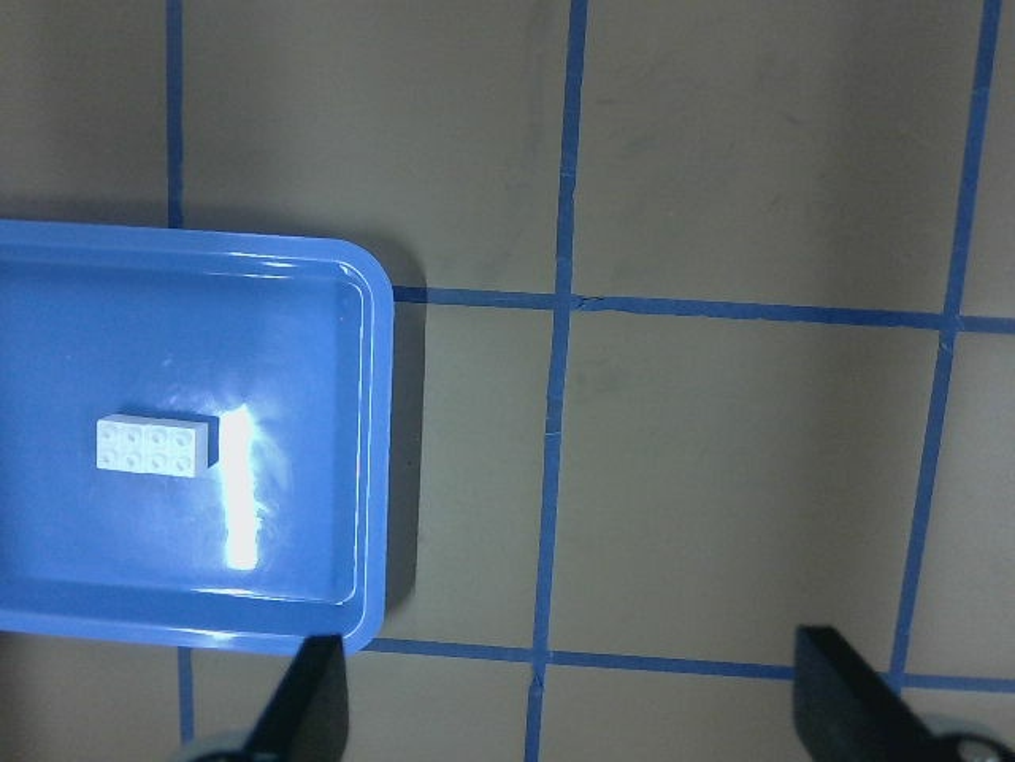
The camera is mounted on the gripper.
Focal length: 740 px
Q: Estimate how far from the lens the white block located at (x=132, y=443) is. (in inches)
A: 18.4 in.
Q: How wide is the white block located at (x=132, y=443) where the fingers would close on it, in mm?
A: 34 mm.
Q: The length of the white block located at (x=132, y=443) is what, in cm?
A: 6.8 cm.
